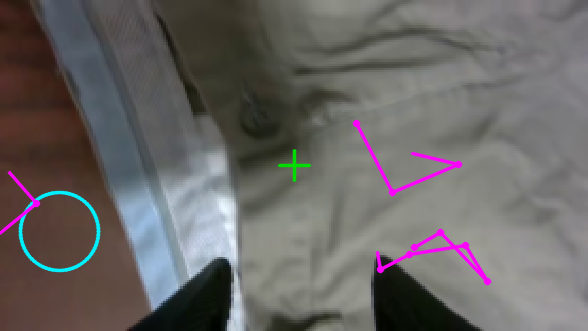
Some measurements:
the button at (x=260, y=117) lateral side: Left
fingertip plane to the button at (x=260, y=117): 6.6cm
